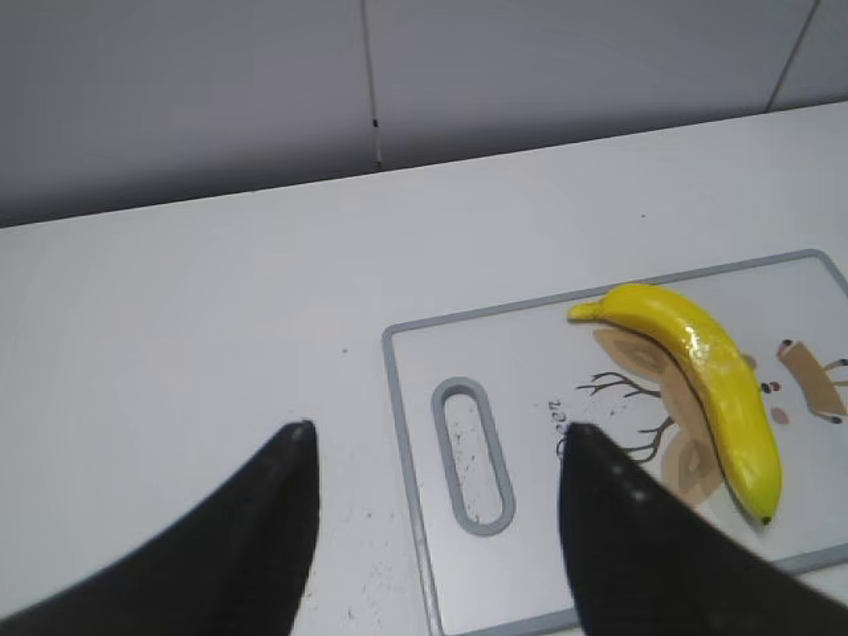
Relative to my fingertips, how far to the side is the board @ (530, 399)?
7 cm right.

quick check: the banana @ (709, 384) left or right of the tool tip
Right.

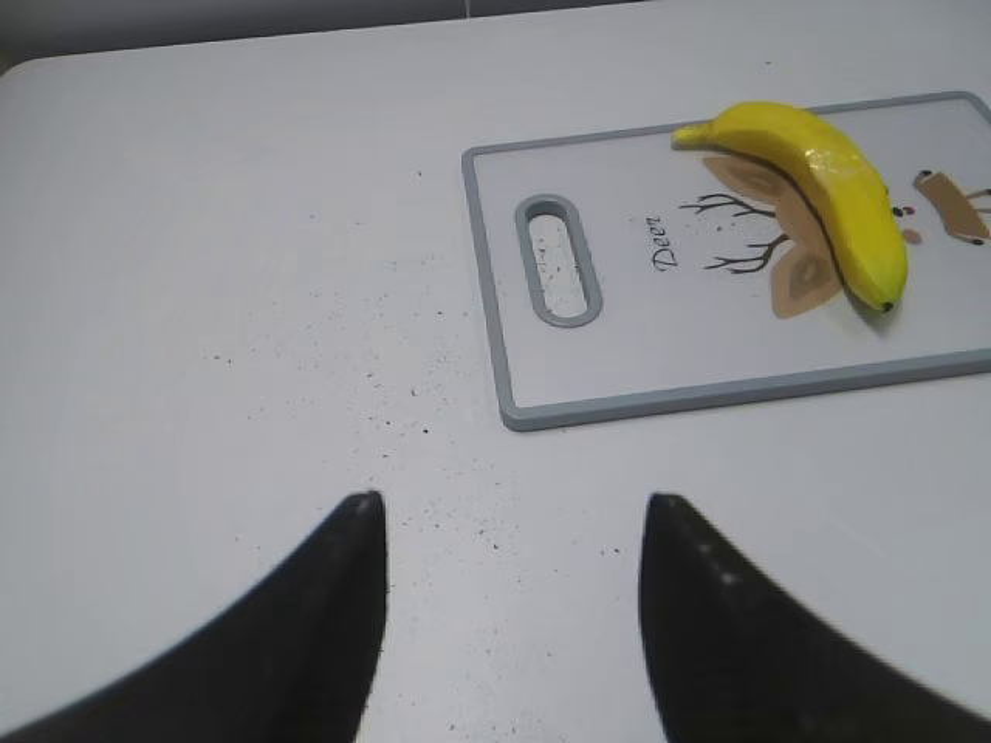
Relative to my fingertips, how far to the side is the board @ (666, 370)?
8 cm right.

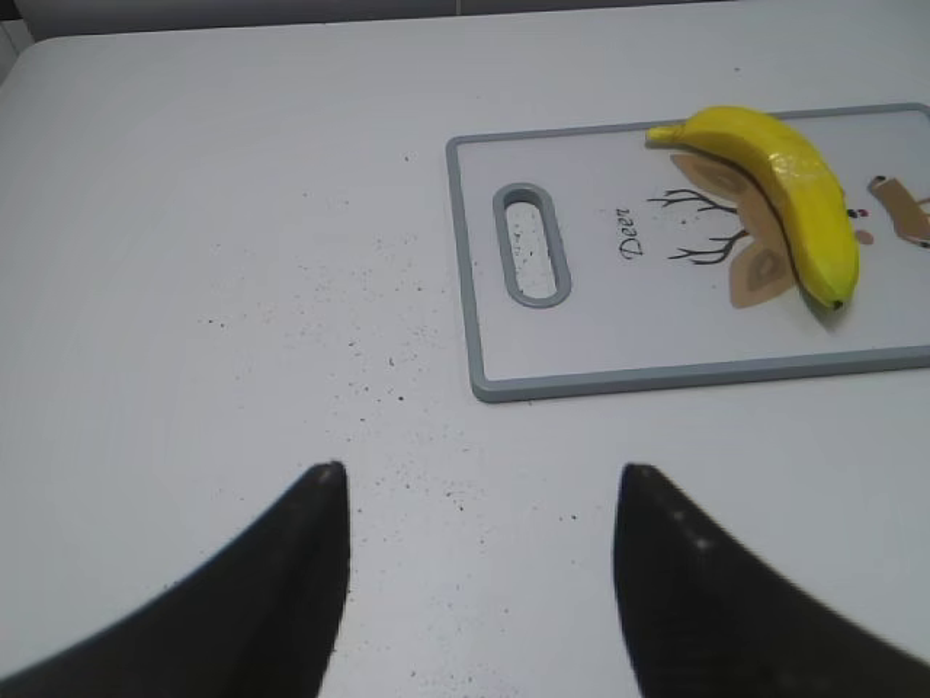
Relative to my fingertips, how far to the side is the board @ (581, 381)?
6 cm right.

